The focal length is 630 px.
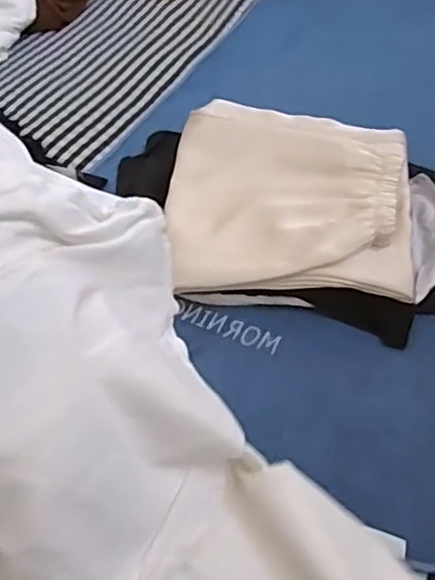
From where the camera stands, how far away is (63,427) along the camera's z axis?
0.990 ft

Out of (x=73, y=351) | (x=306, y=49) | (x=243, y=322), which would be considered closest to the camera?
(x=73, y=351)

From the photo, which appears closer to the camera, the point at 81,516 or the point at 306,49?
the point at 81,516

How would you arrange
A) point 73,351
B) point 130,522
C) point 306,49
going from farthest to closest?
point 306,49 > point 130,522 > point 73,351

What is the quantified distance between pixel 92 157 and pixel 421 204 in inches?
20.79

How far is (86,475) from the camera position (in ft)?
1.025

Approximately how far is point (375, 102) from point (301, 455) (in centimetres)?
68.3

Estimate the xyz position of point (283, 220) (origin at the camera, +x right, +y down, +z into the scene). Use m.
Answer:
(0.085, -0.090, 0.807)

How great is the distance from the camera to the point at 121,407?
322 mm

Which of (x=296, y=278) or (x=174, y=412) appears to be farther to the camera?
(x=296, y=278)

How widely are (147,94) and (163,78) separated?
0.054 metres

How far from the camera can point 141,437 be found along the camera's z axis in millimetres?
330

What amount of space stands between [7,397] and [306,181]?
0.603 metres

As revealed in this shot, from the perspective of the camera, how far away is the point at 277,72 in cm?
117.2

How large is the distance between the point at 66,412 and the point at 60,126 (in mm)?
877

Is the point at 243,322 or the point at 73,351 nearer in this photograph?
the point at 73,351

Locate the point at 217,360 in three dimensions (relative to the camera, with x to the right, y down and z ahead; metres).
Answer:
(0.002, 0.081, 0.790)

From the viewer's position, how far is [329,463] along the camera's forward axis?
69.4 centimetres

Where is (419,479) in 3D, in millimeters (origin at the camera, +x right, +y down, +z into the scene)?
(211, 193, 681)

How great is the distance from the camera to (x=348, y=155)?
833 mm

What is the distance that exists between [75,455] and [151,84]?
975 millimetres

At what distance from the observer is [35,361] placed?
296 millimetres

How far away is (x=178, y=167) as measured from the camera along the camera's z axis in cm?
88.2
